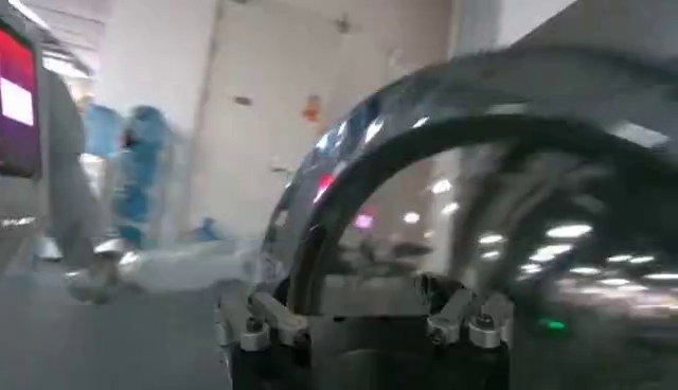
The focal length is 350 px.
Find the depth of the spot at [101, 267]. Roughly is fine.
About 554 mm.
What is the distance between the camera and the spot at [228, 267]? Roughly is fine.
About 540 mm.
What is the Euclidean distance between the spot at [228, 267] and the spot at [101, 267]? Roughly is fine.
About 210 mm.
